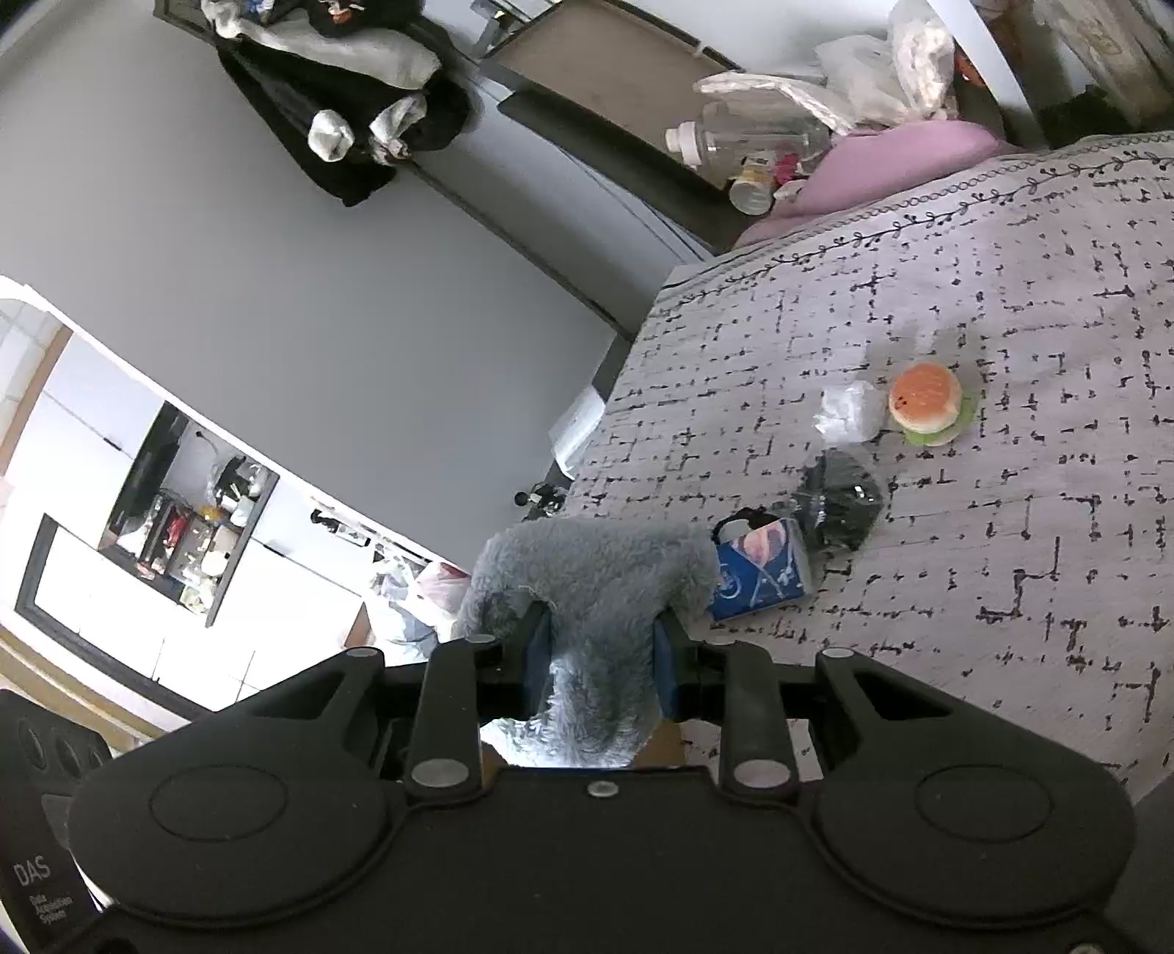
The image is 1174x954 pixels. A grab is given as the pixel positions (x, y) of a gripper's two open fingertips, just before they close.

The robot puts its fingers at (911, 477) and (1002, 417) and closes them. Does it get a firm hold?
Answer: No

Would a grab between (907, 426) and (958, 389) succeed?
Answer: No

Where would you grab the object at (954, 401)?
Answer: [[892, 440], [976, 381]]

